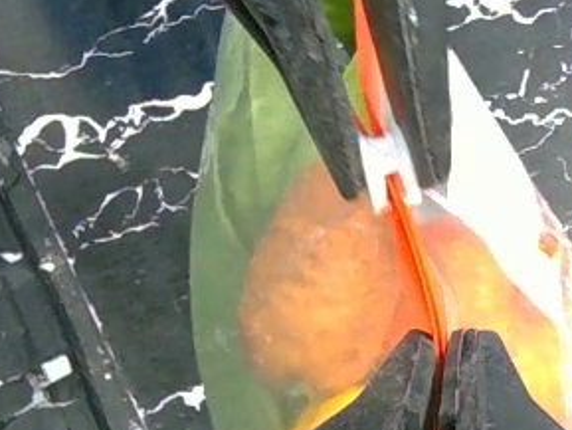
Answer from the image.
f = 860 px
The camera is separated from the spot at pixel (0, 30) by 441 mm.
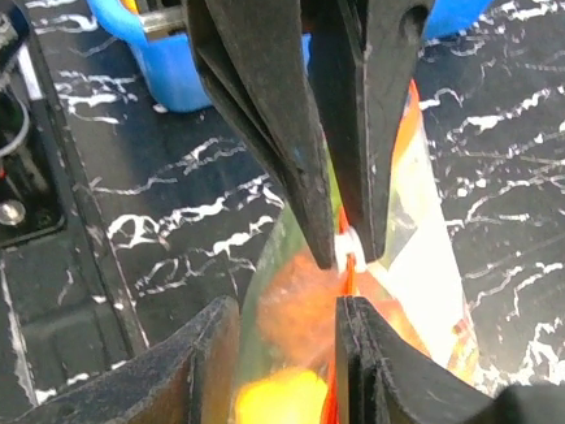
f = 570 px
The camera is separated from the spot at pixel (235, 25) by 121 mm.
